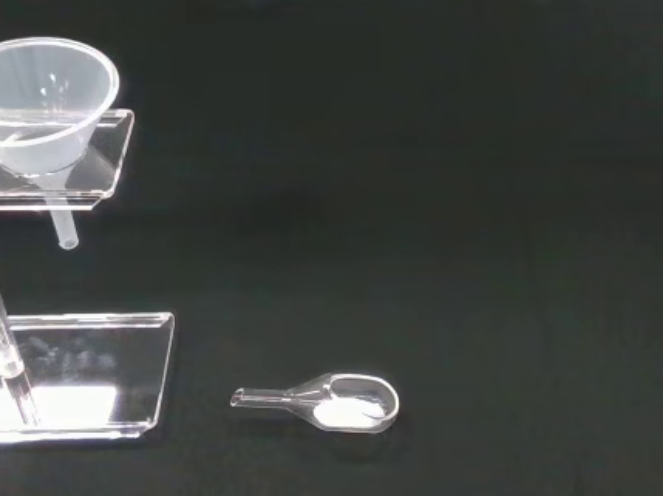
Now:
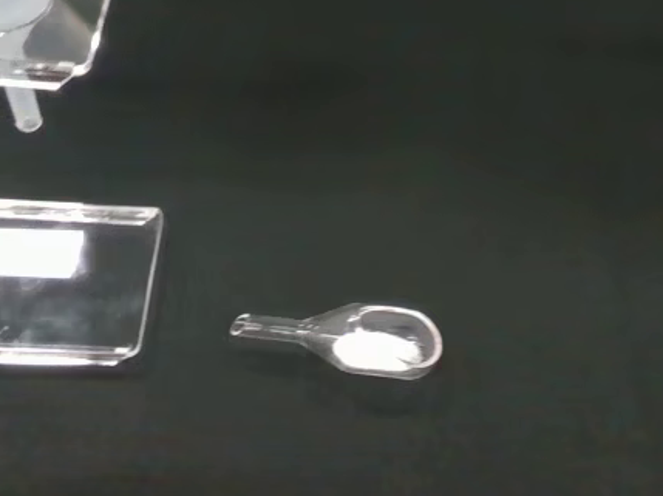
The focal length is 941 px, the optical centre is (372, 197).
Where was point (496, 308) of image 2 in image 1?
[448, 374]
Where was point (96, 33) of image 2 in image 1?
[118, 169]
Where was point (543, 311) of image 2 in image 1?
[486, 375]
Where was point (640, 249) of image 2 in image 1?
[567, 322]
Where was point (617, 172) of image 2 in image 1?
[548, 262]
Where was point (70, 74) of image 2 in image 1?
[99, 198]
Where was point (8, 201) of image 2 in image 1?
[53, 316]
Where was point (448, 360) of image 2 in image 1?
[407, 417]
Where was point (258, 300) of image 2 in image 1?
[254, 378]
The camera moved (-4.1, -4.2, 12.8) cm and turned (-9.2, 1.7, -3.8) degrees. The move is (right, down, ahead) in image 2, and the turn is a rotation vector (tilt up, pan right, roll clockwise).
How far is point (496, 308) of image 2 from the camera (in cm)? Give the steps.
Match in image 1: (448, 374)
Lens distortion: small
Without the rotation = (448, 374) rotated by (9.2, -1.7, 3.8) degrees = (412, 224)
Shift in x = 412 - 496 = -84 px
Pixels from centre = 412 - 372 = 40 px
Depth = (focal length · move right - pixels from centre · move ahead) / shift = (941 · (-4.1) - 40 · 12.8) / (-84) = (-3858.1 - 512) / (-84) = -4370.1 / (-84) = 52.0 cm
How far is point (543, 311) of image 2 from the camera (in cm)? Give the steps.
Match in image 1: (486, 375)
Lens distortion: small
Without the rotation = (486, 375) rotated by (9.2, -1.7, 3.8) degrees = (449, 228)
Shift in x = 449 - 543 = -94 px
Pixels from centre = 449 - 372 = 77 px
Depth = (focal length · move right - pixels from centre · move ahead) / shift = (941 · (-4.1) - 77 · 12.8) / (-94) = (-3858.1 - 985.6) / (-94) = -4843.7 / (-94) = 51.5 cm
